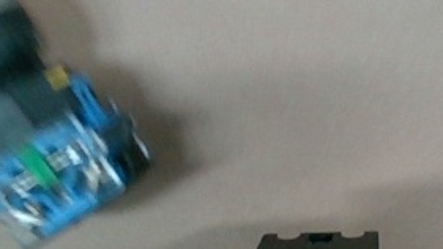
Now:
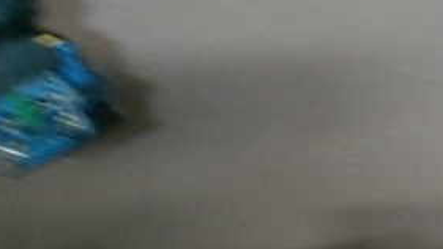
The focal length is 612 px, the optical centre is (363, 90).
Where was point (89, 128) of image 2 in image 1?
[114, 178]
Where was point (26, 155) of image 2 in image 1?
[44, 220]
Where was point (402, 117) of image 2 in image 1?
out of view
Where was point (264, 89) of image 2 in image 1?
[319, 107]
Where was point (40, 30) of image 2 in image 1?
[47, 65]
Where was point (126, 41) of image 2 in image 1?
[149, 68]
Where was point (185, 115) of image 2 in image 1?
[228, 149]
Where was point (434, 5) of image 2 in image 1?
out of view
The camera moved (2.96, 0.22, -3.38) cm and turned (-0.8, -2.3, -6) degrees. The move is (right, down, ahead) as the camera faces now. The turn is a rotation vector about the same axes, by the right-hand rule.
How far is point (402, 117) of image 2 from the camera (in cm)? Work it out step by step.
In image 1: out of view, so can't triangulate
Depth by eye ~ 22.0 cm
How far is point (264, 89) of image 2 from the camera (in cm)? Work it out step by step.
In image 1: (319, 107)
Lens distortion: small
Without the rotation = (319, 107) rotated by (0.8, 2.3, 6) degrees = (343, 95)
Shift in x = 343 - 264 = 79 px
Pixels from centre = 343 - 363 = -20 px
Depth = (focal length * move right - pixels from centre * move ahead) / shift = (612 * 2.96 - (-20) * (-3.38)) / 79 = (1811.52 - 67.6) / 79 = 1743.92 / 79 = 22.1 cm
